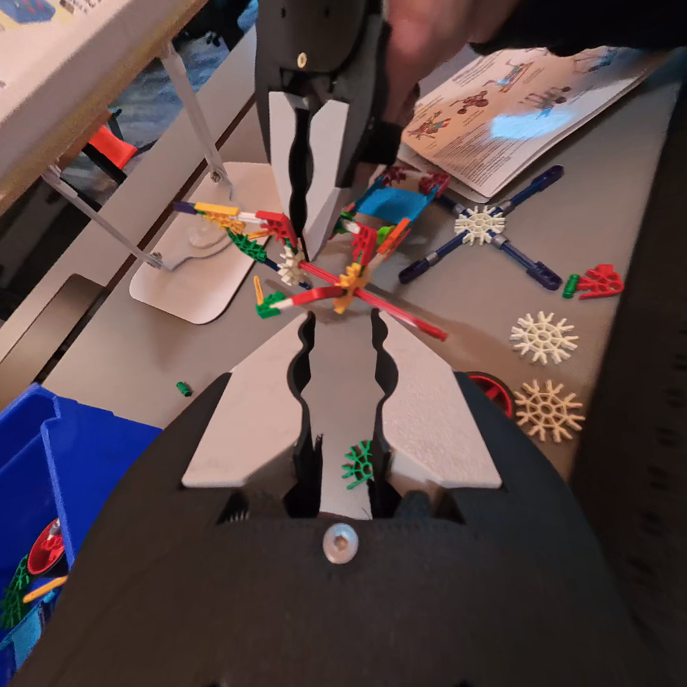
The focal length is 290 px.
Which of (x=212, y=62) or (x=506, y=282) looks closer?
(x=506, y=282)

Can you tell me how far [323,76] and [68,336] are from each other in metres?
0.427

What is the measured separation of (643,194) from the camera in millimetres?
216

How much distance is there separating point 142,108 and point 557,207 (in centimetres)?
423.6

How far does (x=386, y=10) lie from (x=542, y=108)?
18.8 cm

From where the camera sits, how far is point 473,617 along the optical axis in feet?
0.135

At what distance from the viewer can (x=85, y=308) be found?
0.379 m

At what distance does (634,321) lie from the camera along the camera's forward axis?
0.174m

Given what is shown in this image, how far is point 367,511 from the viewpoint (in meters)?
0.191

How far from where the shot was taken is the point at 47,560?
0.225 metres

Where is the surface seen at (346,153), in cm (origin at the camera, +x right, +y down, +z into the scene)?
(0.2, -10.8, 16.4)

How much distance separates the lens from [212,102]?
50.4 centimetres

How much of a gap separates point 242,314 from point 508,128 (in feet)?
0.982

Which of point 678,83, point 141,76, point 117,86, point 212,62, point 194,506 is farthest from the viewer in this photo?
point 141,76

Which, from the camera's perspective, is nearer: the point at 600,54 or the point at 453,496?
the point at 453,496

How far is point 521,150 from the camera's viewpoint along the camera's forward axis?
0.787 ft

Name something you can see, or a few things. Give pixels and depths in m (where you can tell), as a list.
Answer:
- open booklet (520,111): 0.259 m
- grey table (130,353): 0.319 m
- green connector (359,464): 0.201 m
- dark blue cross assembly (479,225): 0.245 m
- colourful rod-and-connector toy model (349,282): 0.191 m
- blue bin (44,464)

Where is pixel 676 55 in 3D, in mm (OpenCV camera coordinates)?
(290, -251, 251)
